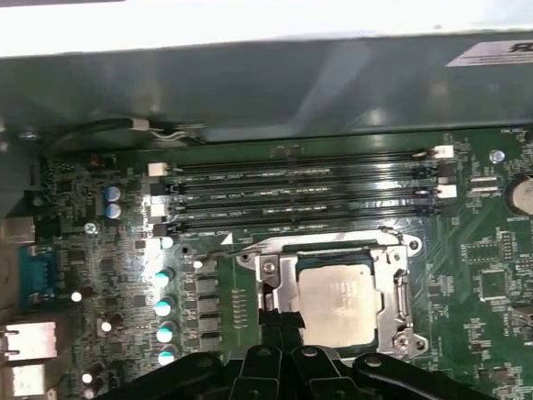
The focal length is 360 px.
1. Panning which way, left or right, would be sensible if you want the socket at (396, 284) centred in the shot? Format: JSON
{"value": "right"}
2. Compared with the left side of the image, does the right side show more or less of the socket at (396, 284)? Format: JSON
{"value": "more"}
